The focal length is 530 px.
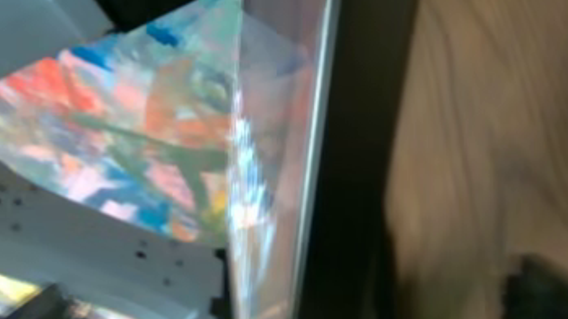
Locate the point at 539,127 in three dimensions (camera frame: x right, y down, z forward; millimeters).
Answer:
(166, -21, 345)

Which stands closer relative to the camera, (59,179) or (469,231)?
(469,231)

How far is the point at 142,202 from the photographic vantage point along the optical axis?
52.10 inches

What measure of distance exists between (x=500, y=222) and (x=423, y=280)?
10.1 centimetres

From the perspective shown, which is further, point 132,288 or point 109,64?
point 109,64

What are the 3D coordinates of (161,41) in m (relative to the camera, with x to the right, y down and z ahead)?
(-0.219, -0.212, 0.929)

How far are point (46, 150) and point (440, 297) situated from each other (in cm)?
102.0

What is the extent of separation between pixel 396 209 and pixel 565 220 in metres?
0.213

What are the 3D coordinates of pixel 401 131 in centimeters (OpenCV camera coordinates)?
(11.8, -3.0, 53.7)

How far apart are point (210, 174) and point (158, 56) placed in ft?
1.171

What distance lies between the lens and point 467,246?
0.393m

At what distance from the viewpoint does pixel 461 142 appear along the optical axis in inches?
16.91

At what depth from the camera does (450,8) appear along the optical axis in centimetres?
49.4

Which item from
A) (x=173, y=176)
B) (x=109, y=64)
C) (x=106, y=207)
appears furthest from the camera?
(x=106, y=207)

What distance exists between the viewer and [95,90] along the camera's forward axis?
3.382ft

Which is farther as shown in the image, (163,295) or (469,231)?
(469,231)

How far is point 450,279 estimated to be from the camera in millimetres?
407

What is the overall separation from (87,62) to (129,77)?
0.082 metres

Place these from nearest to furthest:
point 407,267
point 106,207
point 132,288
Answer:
point 132,288
point 407,267
point 106,207

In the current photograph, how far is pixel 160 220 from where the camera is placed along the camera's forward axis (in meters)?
1.382

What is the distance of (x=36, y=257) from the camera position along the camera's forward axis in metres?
0.334

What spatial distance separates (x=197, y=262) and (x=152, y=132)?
30.56 inches

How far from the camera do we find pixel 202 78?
0.999 metres
